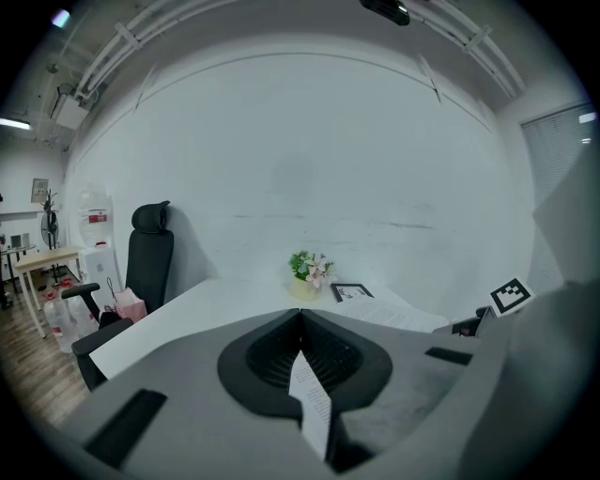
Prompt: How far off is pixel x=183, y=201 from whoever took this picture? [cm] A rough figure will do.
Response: 62cm

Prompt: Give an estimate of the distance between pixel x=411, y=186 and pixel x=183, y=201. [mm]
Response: 1197mm

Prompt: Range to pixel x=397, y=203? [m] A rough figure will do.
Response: 0.60m

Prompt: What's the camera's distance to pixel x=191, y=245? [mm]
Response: 645mm

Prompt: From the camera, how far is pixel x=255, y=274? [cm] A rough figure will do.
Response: 65cm

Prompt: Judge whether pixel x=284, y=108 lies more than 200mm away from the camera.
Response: Yes

